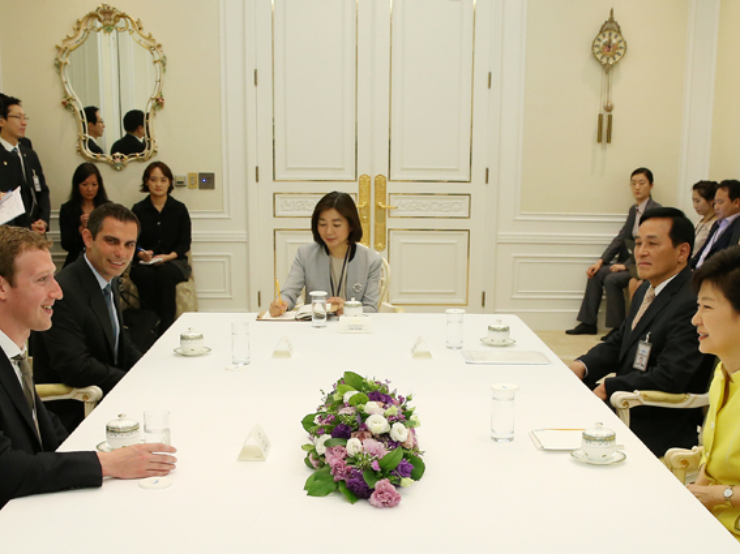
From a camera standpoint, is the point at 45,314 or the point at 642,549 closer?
the point at 642,549

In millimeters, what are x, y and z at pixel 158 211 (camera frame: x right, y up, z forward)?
(-1635, 505, 5728)

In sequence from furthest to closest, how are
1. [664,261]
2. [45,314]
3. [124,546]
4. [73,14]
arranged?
[73,14] > [664,261] > [45,314] > [124,546]

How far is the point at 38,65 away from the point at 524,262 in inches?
164

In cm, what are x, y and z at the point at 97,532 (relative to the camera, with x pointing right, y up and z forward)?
(-52, -49, 142)

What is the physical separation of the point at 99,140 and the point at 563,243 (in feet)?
12.5

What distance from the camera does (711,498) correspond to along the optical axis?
1.87m

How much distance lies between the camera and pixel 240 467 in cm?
173

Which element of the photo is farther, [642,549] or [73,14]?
[73,14]

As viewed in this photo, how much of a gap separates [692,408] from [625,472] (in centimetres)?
116

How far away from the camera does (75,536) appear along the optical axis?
141cm

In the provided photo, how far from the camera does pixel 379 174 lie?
601 cm

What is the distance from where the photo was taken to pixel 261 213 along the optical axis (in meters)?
6.00

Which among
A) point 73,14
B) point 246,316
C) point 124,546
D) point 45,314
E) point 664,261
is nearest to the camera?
point 124,546

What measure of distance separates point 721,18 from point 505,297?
2709 mm

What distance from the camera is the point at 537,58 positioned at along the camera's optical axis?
592 centimetres

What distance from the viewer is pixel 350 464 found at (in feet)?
5.13

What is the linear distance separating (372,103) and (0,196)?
2908 millimetres

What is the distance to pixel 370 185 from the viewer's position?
601cm

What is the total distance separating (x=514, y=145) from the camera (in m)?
6.02

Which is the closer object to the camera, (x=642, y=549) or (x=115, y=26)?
(x=642, y=549)

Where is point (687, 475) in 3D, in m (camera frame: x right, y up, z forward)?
(0.95, -0.59, 2.25)

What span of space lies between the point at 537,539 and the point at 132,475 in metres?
0.88
